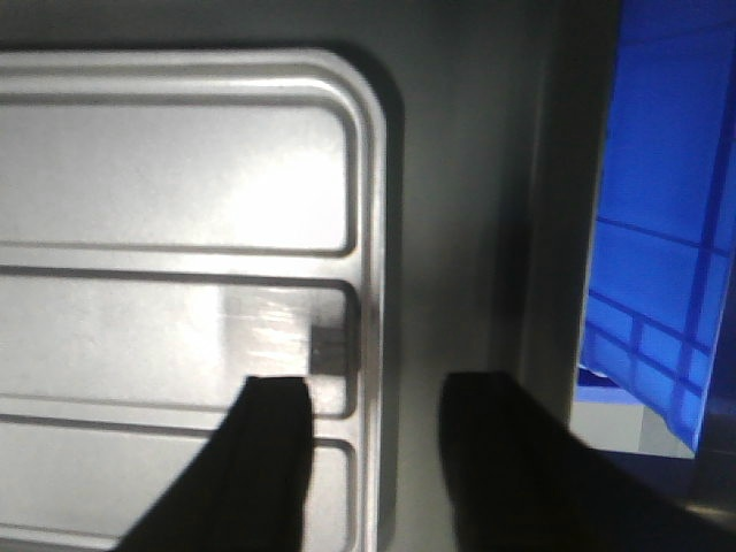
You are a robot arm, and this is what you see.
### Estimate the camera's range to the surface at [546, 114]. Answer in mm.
It's 135 mm away.

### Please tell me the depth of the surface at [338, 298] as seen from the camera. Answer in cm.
That's 15.2 cm.

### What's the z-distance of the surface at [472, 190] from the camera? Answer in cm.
14.3 cm or so.

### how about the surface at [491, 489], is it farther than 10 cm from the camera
No

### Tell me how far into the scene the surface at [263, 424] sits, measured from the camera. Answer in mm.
About 88 mm.

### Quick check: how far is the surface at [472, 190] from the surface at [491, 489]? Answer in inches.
approx 3.3 in

